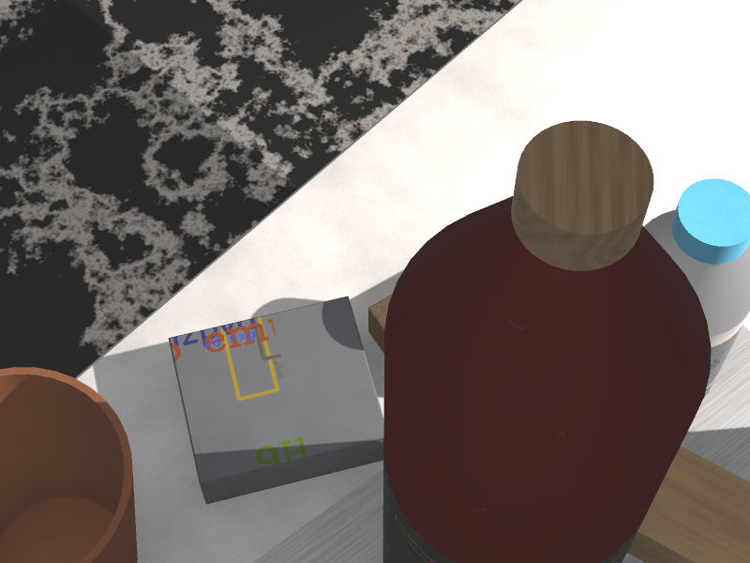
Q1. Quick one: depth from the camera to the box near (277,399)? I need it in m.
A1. 0.584

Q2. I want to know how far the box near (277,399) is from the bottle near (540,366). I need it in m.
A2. 0.272

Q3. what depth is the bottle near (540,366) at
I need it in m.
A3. 0.326

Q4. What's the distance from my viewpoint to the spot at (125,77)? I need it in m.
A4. 1.594

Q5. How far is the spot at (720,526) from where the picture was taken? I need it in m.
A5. 0.554

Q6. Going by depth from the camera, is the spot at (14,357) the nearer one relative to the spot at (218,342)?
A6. no

